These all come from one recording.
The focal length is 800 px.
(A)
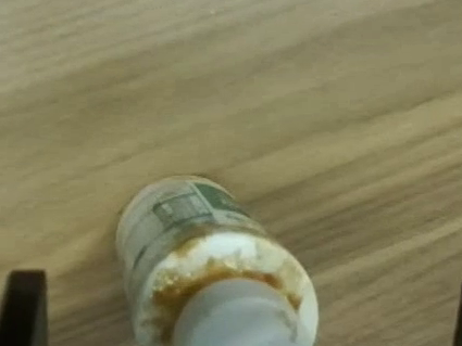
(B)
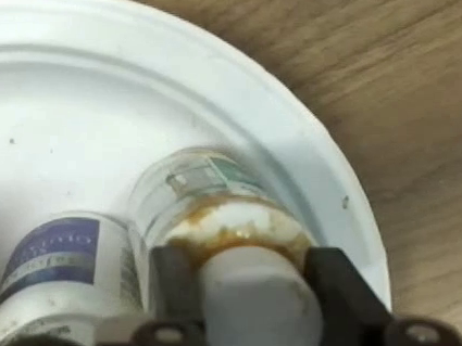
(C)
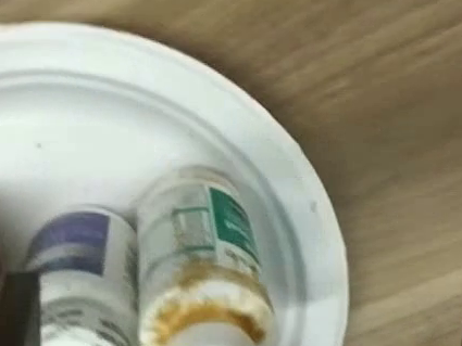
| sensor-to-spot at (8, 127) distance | 28.7 cm |
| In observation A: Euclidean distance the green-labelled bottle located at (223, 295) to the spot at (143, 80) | 9.9 cm |
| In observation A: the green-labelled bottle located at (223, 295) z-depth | 15.9 cm |
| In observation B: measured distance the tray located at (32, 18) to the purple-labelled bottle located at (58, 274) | 7.0 cm |
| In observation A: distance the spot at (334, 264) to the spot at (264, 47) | 7.3 cm |
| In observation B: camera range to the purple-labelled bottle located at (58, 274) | 20.1 cm |
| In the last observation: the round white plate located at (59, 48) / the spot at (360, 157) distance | 12.1 cm |
